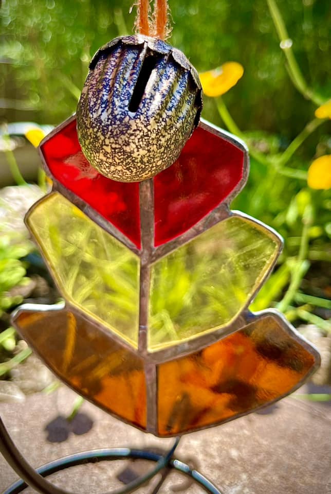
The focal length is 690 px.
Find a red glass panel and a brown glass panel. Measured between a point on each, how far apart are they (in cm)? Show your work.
Red glass panel: pixel (93, 183), depth ≈ 21.7 cm
Brown glass panel: pixel (230, 377), depth ≈ 23.3 cm
Gap in the image plane ≈ 7.8 cm
Depth gap = 23.3 − 21.7 = 1.6 cm
Distance = √(gap in the image plane² + depth gap²) = √(7.8² + 1.6²) = 8.0 cm
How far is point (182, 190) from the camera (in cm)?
21.2
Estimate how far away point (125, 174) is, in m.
0.179
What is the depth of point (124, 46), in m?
0.178
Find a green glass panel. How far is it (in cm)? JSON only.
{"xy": [88, 265], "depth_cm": 23.7}
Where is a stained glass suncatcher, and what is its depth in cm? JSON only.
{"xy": [160, 288], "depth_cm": 23.6}
